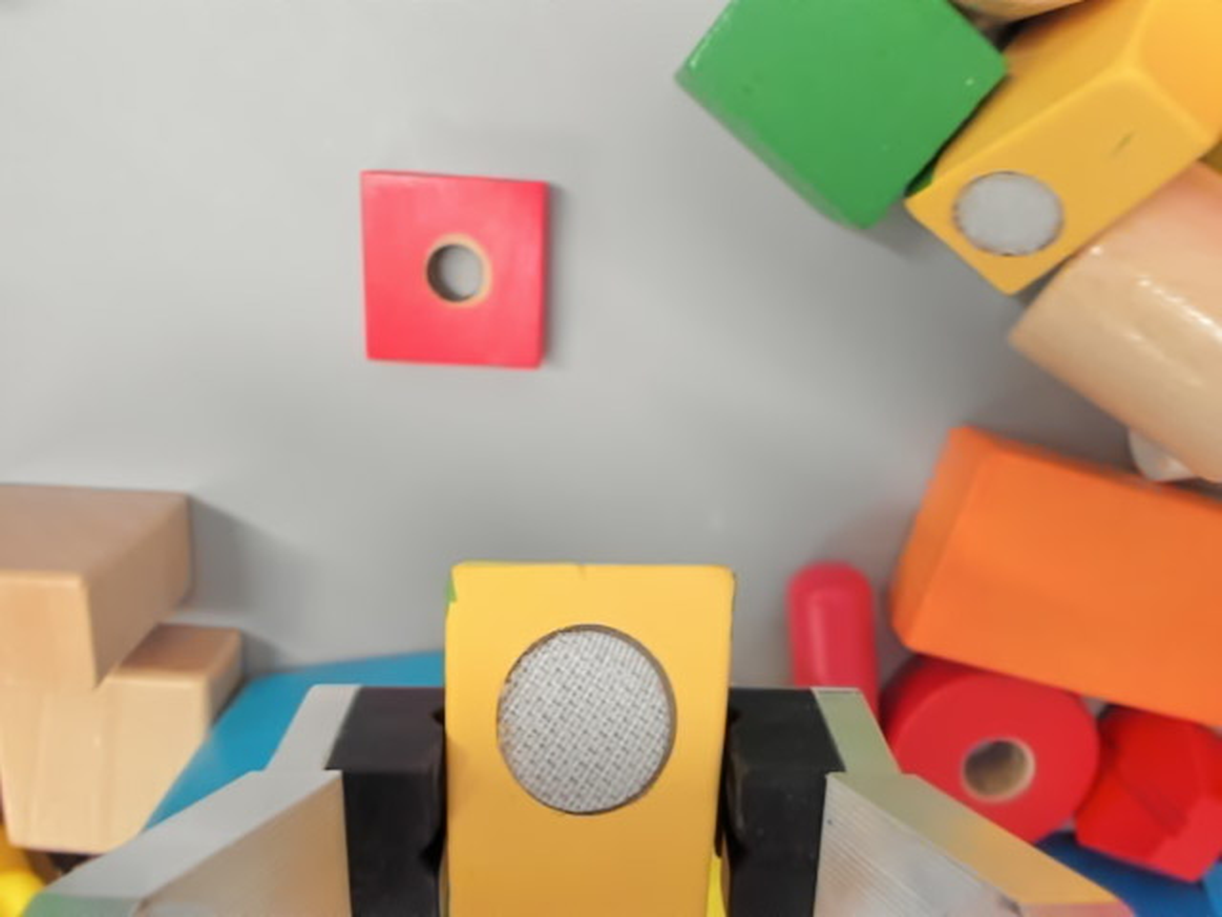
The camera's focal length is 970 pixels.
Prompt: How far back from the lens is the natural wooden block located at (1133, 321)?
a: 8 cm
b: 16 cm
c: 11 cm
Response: b

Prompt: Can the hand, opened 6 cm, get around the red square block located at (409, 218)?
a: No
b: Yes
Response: b

